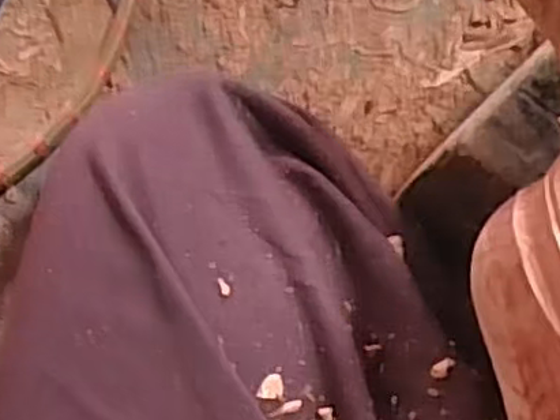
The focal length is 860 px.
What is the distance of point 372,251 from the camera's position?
0.288 m

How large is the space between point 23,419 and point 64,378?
0.023m

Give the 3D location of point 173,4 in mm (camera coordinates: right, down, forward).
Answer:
(-53, -100, 426)

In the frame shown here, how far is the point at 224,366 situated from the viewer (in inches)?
10.68

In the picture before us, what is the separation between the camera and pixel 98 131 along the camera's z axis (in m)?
0.305

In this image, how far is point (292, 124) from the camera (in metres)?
0.307

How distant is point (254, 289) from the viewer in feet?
0.918

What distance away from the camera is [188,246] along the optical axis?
0.282m

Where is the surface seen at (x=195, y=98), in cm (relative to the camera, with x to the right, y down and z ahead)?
(-3.1, -3.9, 30.6)

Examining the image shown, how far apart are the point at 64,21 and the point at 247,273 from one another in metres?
0.203

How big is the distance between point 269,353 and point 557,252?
106mm

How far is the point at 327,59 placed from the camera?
0.421 m

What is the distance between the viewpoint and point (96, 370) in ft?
0.905

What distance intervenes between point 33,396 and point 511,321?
0.160 meters

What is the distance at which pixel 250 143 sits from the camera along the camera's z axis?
30.3cm

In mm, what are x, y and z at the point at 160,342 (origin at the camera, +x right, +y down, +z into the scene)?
(-39, 43, 276)
